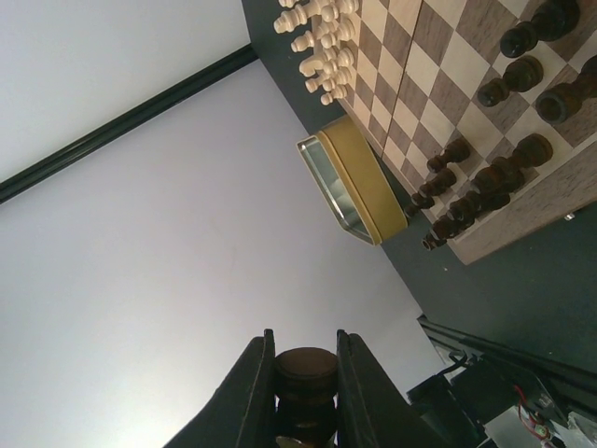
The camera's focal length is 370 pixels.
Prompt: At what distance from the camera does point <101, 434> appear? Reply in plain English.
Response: The camera sees point <101, 434> at a depth of 76.5 centimeters.

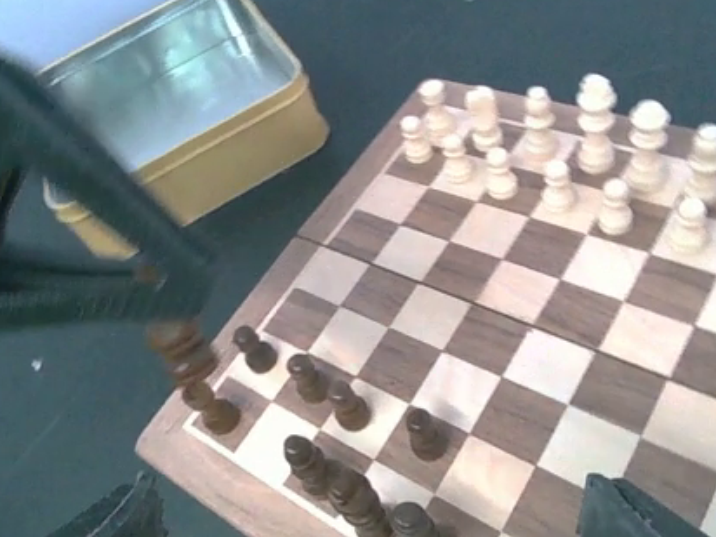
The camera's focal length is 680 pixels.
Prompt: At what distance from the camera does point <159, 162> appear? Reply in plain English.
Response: The camera sees point <159, 162> at a depth of 41.6 centimeters.

